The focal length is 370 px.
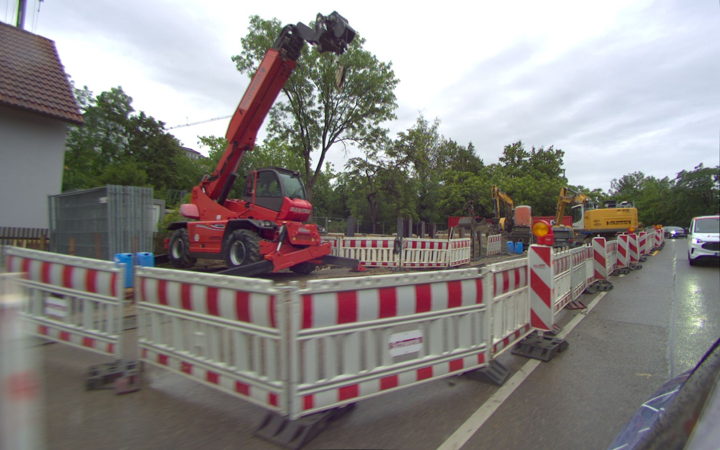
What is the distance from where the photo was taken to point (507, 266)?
4.25 metres

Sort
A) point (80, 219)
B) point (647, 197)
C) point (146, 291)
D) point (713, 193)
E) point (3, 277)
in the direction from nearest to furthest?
point (3, 277), point (146, 291), point (80, 219), point (713, 193), point (647, 197)

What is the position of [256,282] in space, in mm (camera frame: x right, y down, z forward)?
(-2324, 1409, 8739)

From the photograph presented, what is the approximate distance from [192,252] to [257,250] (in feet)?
9.05

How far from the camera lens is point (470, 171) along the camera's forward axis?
1677 inches

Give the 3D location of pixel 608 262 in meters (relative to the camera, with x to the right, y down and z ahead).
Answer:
(7.44, 1.18, 10.91)

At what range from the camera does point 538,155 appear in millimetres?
53377

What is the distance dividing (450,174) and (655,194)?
44.7m

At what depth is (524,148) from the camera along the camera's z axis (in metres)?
51.5

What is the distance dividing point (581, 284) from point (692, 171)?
65054 mm

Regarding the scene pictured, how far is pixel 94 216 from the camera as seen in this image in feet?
27.2

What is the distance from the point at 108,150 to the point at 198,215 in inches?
1413

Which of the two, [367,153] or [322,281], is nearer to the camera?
[322,281]

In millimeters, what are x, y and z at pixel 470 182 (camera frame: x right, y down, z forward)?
(12745, -4138, 41245)

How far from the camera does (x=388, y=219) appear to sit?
3742cm

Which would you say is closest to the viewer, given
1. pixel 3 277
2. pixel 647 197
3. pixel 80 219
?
pixel 3 277

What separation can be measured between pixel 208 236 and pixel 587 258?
32.0 ft

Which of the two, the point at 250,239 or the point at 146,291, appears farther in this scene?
the point at 250,239

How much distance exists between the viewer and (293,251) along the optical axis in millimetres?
9439

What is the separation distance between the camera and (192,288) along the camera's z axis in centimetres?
805

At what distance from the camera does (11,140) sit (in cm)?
1024

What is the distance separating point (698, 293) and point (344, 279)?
8.22 meters

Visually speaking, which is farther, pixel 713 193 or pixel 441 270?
pixel 713 193
